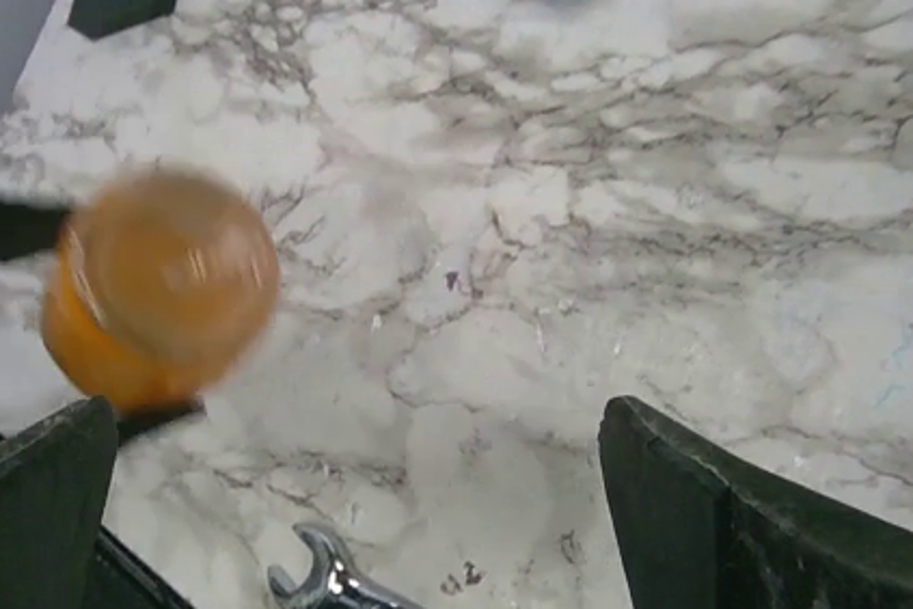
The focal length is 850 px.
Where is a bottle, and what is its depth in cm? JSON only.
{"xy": [160, 290], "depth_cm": 24.1}
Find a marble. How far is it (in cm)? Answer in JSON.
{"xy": [747, 186], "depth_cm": 33.7}
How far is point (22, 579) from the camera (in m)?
0.11
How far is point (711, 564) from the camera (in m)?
0.10
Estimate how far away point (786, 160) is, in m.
0.33
